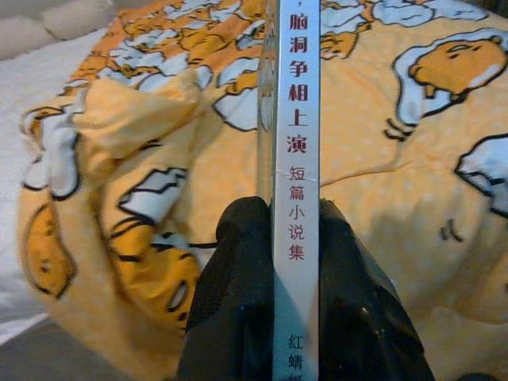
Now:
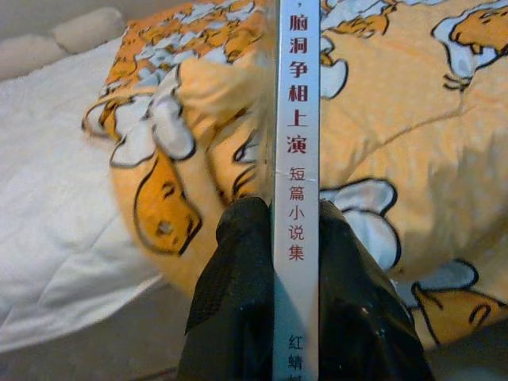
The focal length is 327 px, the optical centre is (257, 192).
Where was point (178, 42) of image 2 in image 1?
[154, 41]
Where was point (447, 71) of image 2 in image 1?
[391, 115]
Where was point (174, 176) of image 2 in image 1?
[52, 216]
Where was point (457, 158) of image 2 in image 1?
[372, 227]
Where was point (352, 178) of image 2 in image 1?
hidden
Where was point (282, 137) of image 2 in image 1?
moved
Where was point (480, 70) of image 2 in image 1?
[428, 117]
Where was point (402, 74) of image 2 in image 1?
[346, 110]
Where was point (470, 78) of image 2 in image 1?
[415, 125]
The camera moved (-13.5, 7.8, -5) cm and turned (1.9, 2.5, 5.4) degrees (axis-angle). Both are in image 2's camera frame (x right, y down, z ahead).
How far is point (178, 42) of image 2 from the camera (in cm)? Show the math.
In image 1: (154, 41)
Lens distortion: small
With the camera's turn undone = (154, 41) rotated by (-1.9, -2.5, -5.4) degrees = (126, 63)
Shift in x = 126 - 178 = -52 px
Pixels from centre = 126 - 257 = -131 px
Depth = (focal length × move right - pixels from centre × move ahead) / shift = (327 × (-13.5) - (-131) × (-5)) / (-52) = (-4414.5 - 655) / (-52) = -5069.5 / (-52) = 97.5 cm
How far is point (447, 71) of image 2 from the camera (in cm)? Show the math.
In image 1: (391, 115)
Lens distortion: small
With the camera's turn undone = (391, 115) rotated by (-1.9, -2.5, -5.4) degrees = (367, 116)
Shift in x = 367 - 447 = -80 px
Pixels from centre = 367 - 257 = 110 px
Depth = (focal length × move right - pixels from centre × move ahead) / shift = (327 × (-13.5) - 110 × (-5)) / (-80) = (-4414.5 - (-550)) / (-80) = -3864.5 / (-80) = 48.3 cm
